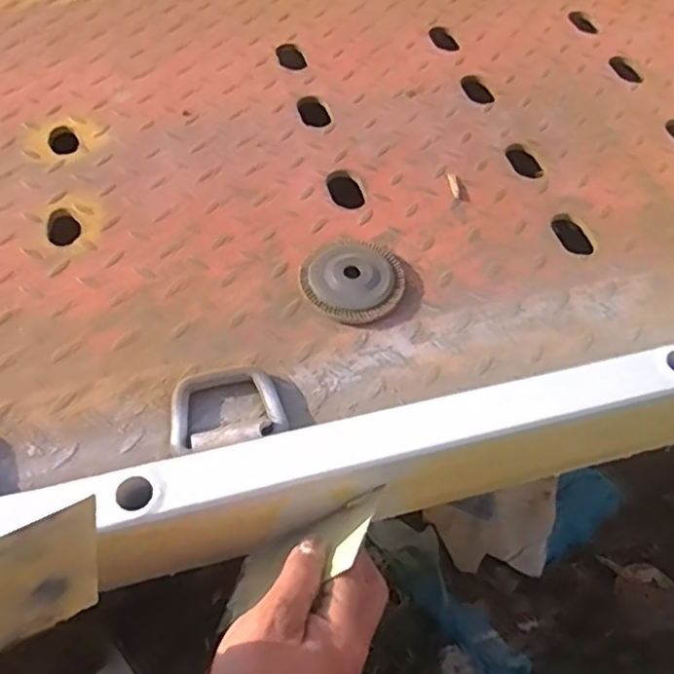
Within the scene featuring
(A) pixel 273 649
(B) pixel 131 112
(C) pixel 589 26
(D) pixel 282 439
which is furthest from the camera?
(C) pixel 589 26

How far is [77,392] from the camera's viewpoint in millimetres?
493

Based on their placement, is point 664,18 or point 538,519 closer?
point 664,18

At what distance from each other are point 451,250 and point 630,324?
0.17 metres

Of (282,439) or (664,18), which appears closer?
(282,439)

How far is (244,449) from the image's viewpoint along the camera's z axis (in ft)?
1.38

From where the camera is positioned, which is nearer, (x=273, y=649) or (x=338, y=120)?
(x=273, y=649)

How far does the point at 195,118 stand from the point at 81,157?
5.01 inches

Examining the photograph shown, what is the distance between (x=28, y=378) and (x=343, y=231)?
302 mm

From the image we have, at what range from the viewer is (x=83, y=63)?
0.74 metres

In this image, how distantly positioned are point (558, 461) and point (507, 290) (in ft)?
0.52

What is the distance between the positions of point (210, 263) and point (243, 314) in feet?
0.21

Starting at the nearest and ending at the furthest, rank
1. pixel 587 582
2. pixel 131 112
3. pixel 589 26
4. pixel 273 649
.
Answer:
pixel 273 649, pixel 131 112, pixel 589 26, pixel 587 582

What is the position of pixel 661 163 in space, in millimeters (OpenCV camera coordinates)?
(351, -188, 684)

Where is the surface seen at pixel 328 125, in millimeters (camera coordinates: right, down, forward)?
(-9, -233, 696)

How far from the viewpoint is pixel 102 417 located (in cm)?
48.3

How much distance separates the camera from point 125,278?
1.847 ft

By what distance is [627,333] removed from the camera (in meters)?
0.55

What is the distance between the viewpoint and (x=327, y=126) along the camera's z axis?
2.282 ft

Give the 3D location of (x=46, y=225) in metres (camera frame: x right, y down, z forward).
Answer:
(-0.273, -0.105, 0.594)

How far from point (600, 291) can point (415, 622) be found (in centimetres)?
101.9

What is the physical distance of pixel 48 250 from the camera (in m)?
0.58

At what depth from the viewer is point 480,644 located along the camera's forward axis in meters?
1.32
